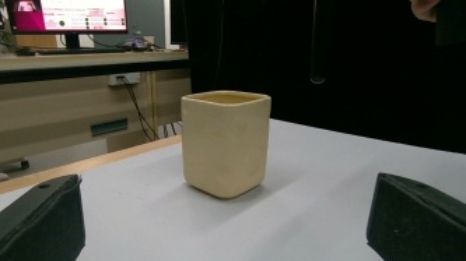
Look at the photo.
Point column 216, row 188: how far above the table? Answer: Approximately 1.6 cm.
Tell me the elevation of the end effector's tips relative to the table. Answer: Approximately 11.5 cm.
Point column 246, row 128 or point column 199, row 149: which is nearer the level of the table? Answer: Point column 199, row 149.
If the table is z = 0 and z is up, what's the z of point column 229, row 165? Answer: Approximately 4.6 cm.
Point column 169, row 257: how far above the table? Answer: Approximately 0.0 cm.
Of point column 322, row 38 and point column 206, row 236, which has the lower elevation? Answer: Point column 206, row 236.
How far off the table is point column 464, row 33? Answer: Approximately 17.1 cm.
